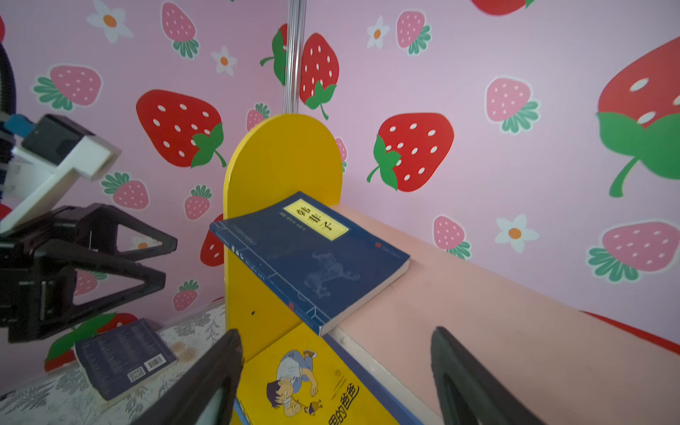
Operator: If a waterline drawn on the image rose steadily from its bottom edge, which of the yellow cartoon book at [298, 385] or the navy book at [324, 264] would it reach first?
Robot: The yellow cartoon book.
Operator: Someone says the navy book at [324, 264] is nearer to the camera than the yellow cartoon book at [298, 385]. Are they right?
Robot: Yes.
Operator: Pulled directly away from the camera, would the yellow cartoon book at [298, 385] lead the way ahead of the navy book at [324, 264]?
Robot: Yes.
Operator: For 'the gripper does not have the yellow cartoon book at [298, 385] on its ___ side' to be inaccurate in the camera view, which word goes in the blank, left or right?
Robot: Left.
